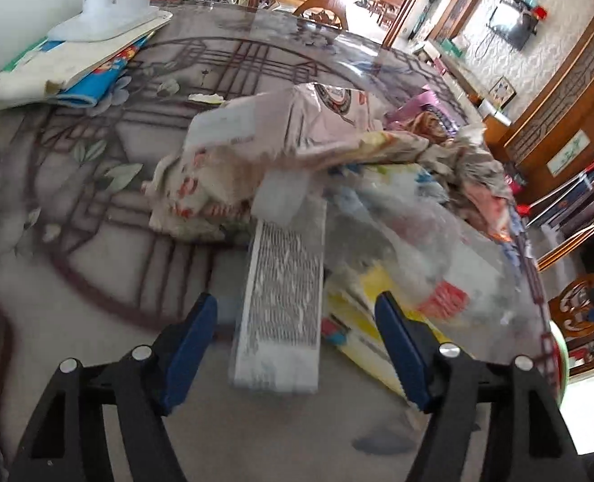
closer one? the spot at pixel <285, 52> / the spot at pixel <280, 270>
Return JSON.
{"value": "spot at pixel <280, 270>"}
At which pixel can you see a white carton, and how far away, in cm? Return JSON.
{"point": [283, 303], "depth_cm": 12.6}
Can you tell how far the tabletop seen at <74, 267> is from the camera, in cm? Return JSON.
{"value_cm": 14.6}
Find the distance between the spot at pixel <503, 60> and the camera. [cm] Return JSON.
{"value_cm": 186.9}
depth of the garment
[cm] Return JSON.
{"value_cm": null}
